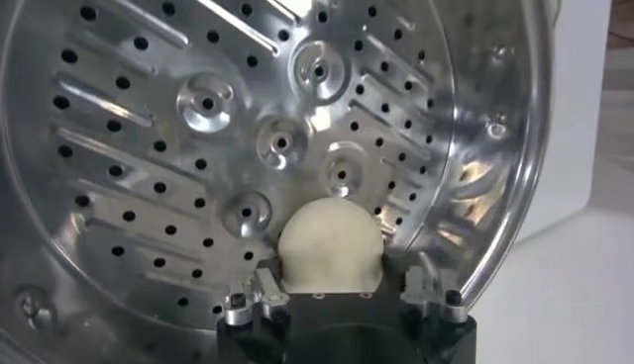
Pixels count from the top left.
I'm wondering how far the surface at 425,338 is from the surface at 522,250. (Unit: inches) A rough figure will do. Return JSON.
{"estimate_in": 20}
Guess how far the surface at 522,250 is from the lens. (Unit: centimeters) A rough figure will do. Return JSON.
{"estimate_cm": 56}
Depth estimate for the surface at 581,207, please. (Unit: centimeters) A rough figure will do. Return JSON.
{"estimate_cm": 61}
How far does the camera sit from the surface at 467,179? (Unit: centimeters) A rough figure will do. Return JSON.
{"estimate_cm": 24}
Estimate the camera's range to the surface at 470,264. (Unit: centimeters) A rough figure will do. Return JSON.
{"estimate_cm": 24}
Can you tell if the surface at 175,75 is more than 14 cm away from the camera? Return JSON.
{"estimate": true}
